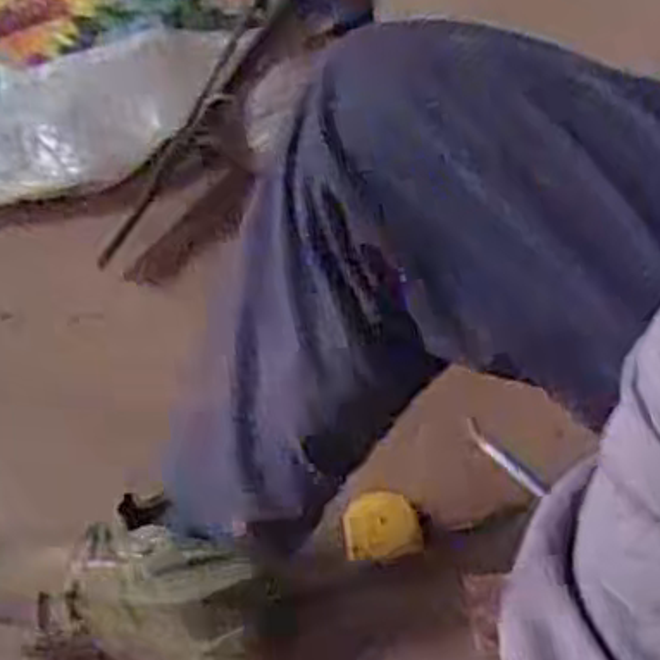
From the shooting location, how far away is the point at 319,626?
0.76 metres

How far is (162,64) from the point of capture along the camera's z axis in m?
1.08

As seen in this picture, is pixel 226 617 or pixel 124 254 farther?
pixel 124 254

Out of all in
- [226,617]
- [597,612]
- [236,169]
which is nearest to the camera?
[597,612]

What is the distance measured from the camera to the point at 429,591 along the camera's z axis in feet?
2.55

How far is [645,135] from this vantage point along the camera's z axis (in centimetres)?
46.9

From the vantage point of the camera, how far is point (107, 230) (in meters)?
1.07

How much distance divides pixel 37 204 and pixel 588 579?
0.84 m

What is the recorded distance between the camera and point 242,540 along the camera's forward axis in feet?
2.36

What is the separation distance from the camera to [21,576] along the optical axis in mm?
764

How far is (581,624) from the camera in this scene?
33.1 cm

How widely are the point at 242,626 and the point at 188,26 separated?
0.63 m

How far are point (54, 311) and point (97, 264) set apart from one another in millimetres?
72

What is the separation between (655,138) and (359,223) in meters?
0.14

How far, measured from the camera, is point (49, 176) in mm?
1053

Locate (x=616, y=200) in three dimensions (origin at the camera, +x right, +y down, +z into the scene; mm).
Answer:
(129, -59, 494)

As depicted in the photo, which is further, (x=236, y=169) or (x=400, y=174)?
(x=236, y=169)

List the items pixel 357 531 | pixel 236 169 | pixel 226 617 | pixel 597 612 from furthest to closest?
pixel 236 169
pixel 357 531
pixel 226 617
pixel 597 612

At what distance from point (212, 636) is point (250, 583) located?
4.9 centimetres

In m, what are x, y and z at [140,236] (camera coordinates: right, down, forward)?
(-0.192, -0.094, 1.055)

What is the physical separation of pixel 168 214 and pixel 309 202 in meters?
0.60

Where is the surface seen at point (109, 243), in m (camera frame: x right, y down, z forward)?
(-0.227, -0.089, 1.067)

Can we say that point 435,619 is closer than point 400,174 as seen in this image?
No
